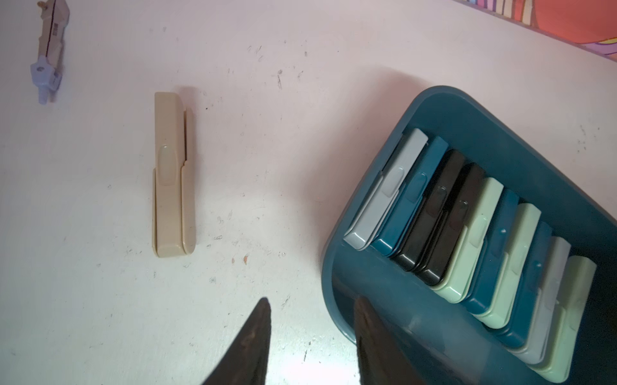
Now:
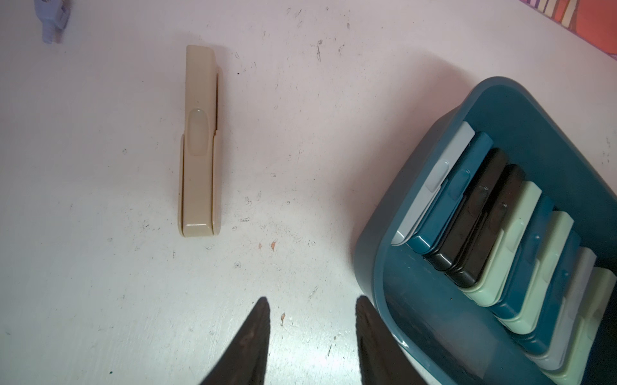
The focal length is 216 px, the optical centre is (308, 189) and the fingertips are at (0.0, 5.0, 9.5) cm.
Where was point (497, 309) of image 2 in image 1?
[468, 305]
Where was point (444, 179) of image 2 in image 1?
[401, 183]
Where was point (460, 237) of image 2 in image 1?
[421, 238]
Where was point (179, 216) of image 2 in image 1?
[153, 240]
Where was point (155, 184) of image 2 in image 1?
[136, 213]
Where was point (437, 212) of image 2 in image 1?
[396, 215]
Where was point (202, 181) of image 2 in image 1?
[172, 207]
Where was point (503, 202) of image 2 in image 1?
[463, 200]
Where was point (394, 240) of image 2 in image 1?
[356, 245]
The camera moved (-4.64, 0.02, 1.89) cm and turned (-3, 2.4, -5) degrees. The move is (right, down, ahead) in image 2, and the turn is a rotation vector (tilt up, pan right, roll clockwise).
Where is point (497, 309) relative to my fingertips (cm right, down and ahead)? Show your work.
Same point in image 1: (468, 305)
Lens distortion: small
With the camera's turn undone = (468, 305) rotated by (3, -2.4, 5) degrees = (441, 300)
Disparity in x = 441 − 497 = -56 px
Pixels from centre = 441 − 308 = 133 px
Depth = (focal length × move right − pixels from centre × move ahead) / disparity = (216 × (-4.64) − 133 × 1.89) / (-56) = (-1002.24 − 251.37) / (-56) = -1253.61 / (-56) = 22.4 cm
Right of the camera ≈ 19.7 cm
Down from the camera ≈ 11.8 cm
From the fingertips = (right, down, depth) − fingertips = (19.7, 11.8, 22.4) − (0.0, 5.0, 9.5) = (19.7, 6.8, 12.9) cm
Would closing now pinch that exact spot? no
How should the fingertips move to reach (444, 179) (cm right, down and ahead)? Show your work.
Same point in image 1: (401, 183)
Lens distortion: small
With the camera's turn undone = (401, 183) rotated by (3, -2.4, 5) degrees = (391, 179)
Disparity in x = 391 − 444 = -53 px
Pixels from centre = 391 − 308 = 83 px
Depth = (focal length × move right − pixels from centre × move ahead) / disparity = (216 × (-4.64) − 83 × 1.89) / (-53) = (-1002.24 − 156.87) / (-53) = -1159.11 / (-53) = 21.9 cm
Right of the camera = (x − centre x) × depth / focal length = (444 − 308) × 21.9 / 216 = 13.8 cm
Down from the camera = (y − centre y) × depth / focal length = (179 − 189) × 21.9 / 216 = -1.0 cm
From the fingertips = (right, down, depth) − fingertips = (13.8, -1.0, 21.9) − (0.0, 5.0, 9.5) = (13.8, -6.0, 12.4) cm
Would closing now pinch that exact spot? no
